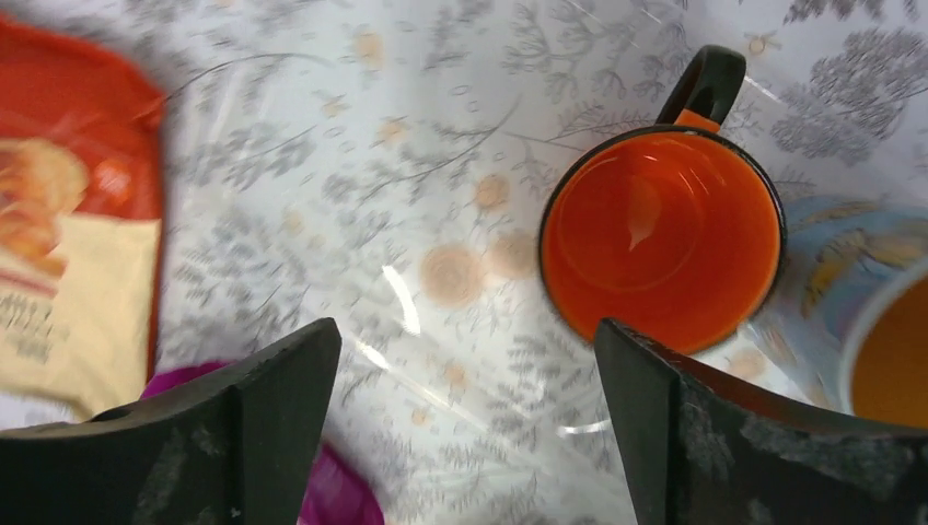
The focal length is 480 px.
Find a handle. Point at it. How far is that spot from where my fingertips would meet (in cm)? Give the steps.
Where the fingertips would meet: pixel (465, 326), depth ~ 14.9 cm
Handle: pixel (697, 106), depth ~ 17.1 cm
Ahead = object depth - fingertip depth = 17.1 - 14.9 = 2.2 cm
Right of the fingertips ~ 8.4 cm
Down from the fingertips ~ -7.7 cm
Total distance = sqrt(ahead**2 + right**2 + down**2) = sqrt(2.2**2 + 8.4**2 + (-7.7)**2) = 11.6 cm
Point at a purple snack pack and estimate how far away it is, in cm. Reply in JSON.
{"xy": [339, 502], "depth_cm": 31.9}
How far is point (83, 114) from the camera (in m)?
0.282
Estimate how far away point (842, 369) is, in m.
0.144
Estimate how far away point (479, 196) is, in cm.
27.1
